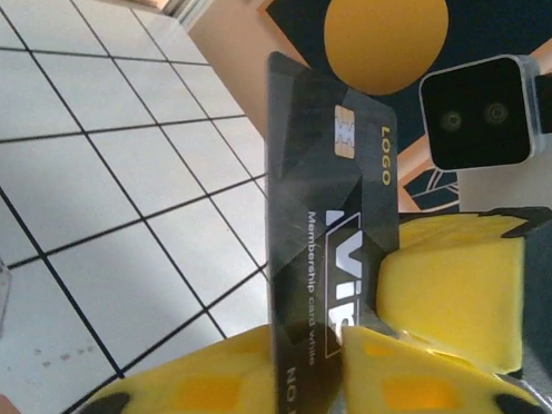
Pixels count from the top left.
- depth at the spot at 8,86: 388 mm.
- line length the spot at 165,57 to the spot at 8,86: 246 mm.
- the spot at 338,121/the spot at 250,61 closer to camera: The spot at 338,121.
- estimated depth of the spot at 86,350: 309 mm.
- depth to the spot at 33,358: 284 mm.
